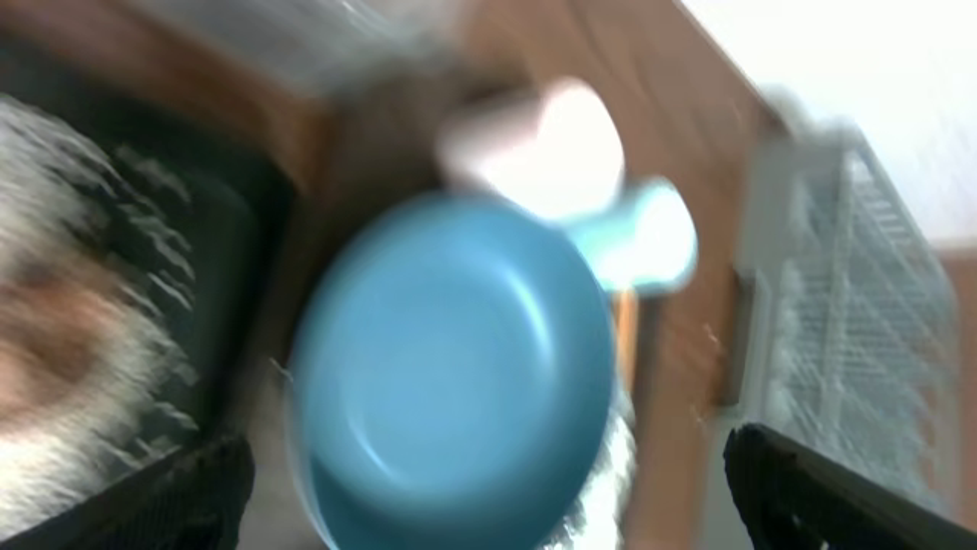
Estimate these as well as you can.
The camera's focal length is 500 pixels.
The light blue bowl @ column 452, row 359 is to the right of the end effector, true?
no
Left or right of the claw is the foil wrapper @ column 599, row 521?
right
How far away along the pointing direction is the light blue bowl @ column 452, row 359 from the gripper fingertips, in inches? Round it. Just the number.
7
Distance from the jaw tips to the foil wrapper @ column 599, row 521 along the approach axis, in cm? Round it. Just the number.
19
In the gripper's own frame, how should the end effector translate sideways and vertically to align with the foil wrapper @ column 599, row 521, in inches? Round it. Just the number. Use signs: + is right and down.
[3, 10]
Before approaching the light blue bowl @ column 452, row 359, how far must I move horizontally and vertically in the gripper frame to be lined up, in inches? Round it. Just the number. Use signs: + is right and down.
[-1, 4]
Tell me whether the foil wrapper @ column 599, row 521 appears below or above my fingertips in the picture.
below
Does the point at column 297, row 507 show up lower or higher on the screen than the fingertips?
lower
